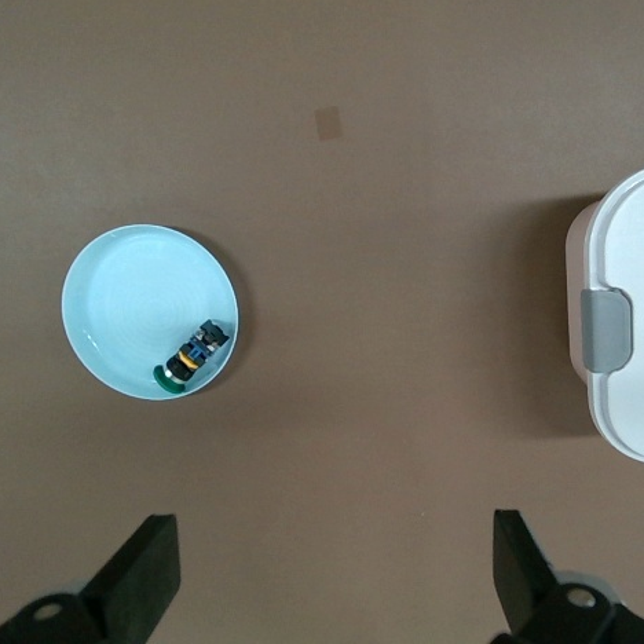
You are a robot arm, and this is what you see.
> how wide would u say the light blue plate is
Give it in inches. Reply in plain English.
Around 7.1 inches, I'd say.
